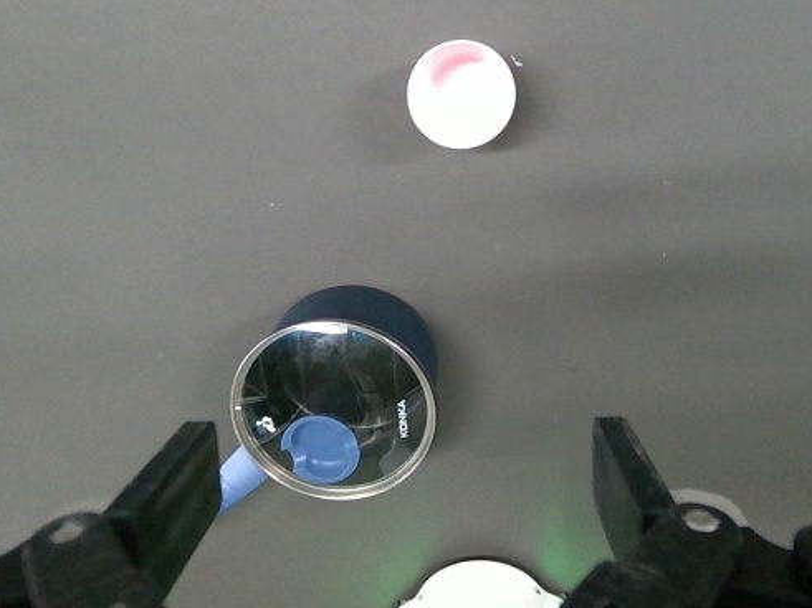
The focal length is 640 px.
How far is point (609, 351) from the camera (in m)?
0.590
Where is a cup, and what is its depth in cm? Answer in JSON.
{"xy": [460, 93], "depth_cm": 48.0}
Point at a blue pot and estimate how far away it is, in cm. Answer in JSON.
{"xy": [336, 387], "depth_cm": 52.9}
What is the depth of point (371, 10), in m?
0.511
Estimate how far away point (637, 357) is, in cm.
59.0
